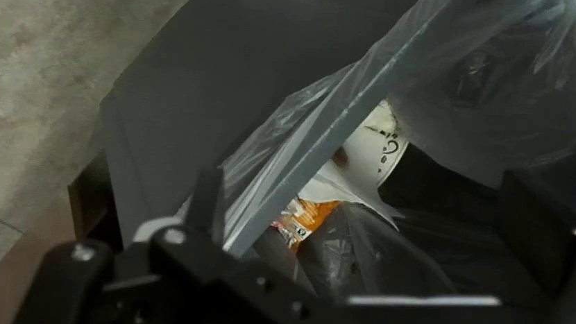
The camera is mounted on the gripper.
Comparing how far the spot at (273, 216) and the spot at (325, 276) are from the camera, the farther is the spot at (325, 276).
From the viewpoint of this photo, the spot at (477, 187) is 565 millimeters away.
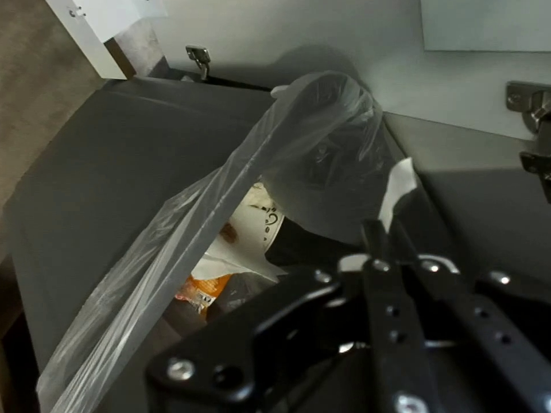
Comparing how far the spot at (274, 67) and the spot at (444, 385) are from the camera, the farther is the spot at (274, 67).
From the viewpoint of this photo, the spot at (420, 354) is 81 millimeters away.
